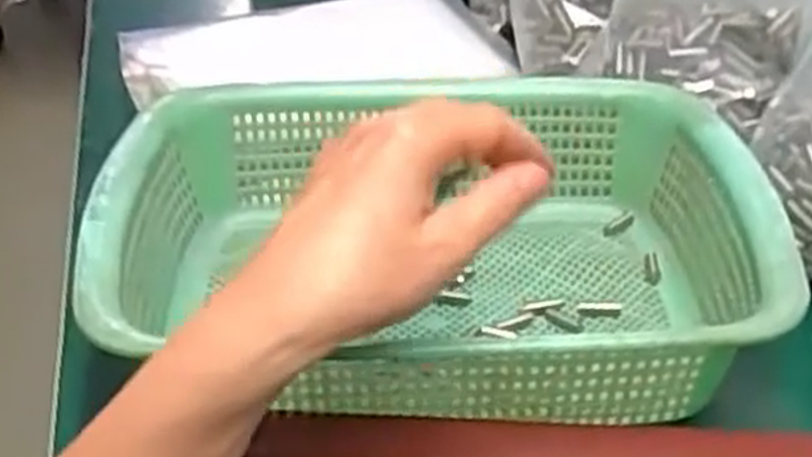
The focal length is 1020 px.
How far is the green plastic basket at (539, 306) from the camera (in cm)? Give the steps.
Edge pixels: (71, 265), (804, 260)
Actual size ≈ 34.8 cm
Apparent size = sqrt((804 - 71)^2 + (265 - 260)^2) = 733 px
Distance from the camera = focal length * actual size / apparent size = 1020 * 34.8 / 733 = 48.4 cm
